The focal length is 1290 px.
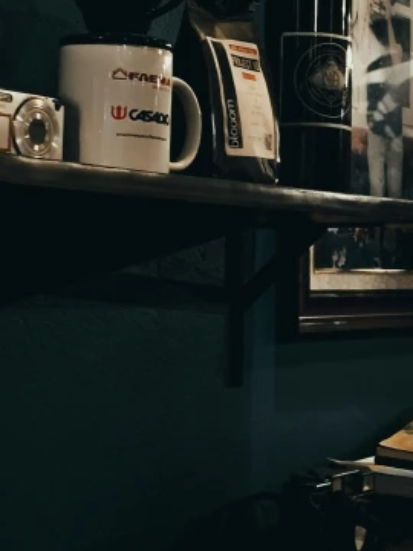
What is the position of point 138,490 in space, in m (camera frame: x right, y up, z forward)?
(-0.09, -0.27, 1.68)

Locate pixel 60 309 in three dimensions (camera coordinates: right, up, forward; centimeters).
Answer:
(-17, -4, 155)

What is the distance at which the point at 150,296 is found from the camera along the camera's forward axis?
1689 millimetres

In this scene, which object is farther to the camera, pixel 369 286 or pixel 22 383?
pixel 369 286

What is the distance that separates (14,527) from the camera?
1.49m

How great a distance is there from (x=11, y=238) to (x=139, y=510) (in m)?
0.42

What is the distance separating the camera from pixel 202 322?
1787 mm

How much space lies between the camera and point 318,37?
168cm

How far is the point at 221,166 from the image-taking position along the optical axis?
147cm

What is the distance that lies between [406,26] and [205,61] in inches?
34.3

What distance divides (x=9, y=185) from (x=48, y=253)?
358mm

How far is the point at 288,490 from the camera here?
177 cm

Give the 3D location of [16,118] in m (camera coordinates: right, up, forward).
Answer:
(-0.18, 0.15, 1.25)

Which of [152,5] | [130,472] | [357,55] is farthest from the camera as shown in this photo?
[357,55]

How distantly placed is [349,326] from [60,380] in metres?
0.67

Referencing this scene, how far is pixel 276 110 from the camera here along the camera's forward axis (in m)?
1.61

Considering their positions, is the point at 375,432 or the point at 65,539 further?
the point at 375,432

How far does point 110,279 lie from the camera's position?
1.62 metres

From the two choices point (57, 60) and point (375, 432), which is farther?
point (375, 432)

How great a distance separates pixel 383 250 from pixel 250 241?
1.40 feet

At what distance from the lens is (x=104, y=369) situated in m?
1.61

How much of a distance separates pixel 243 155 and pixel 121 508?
1.57 ft

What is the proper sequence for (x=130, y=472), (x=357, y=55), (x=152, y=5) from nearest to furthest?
(x=152, y=5) → (x=130, y=472) → (x=357, y=55)
